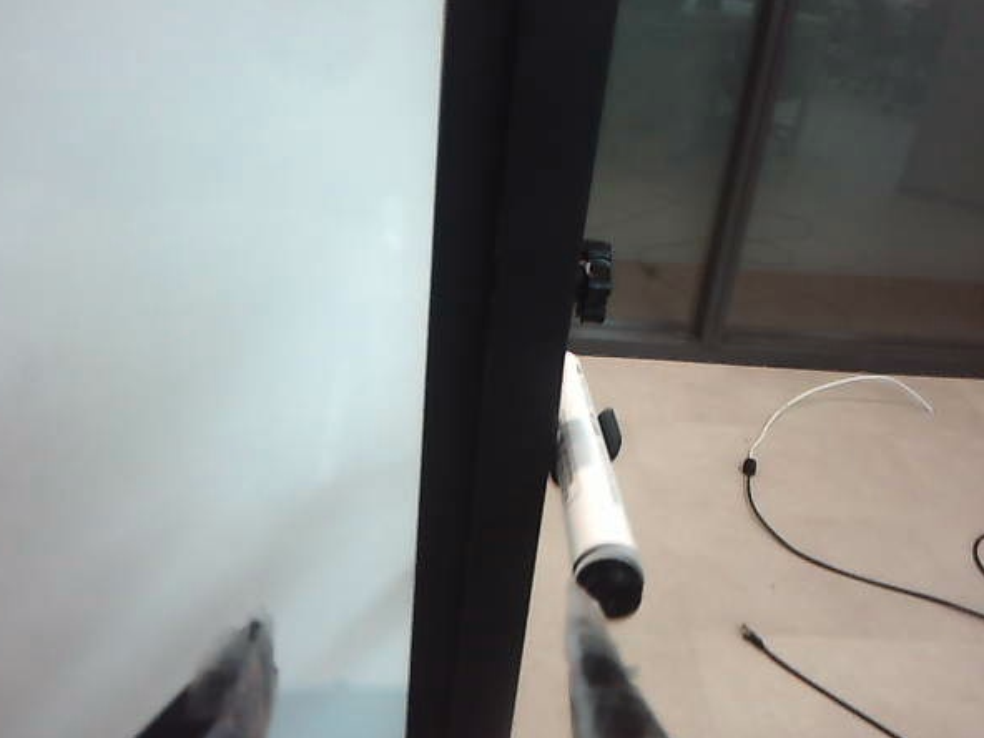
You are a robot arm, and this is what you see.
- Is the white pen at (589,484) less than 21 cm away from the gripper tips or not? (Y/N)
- Y
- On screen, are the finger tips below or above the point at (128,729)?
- The finger tips appear above the point at (128,729) in the frame.
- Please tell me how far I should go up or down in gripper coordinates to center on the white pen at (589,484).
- Move 4.8 cm down.
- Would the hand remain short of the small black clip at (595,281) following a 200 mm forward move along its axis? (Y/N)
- N
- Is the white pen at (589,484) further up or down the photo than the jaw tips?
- The white pen at (589,484) is further up in the photo.
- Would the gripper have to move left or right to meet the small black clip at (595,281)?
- That's right.
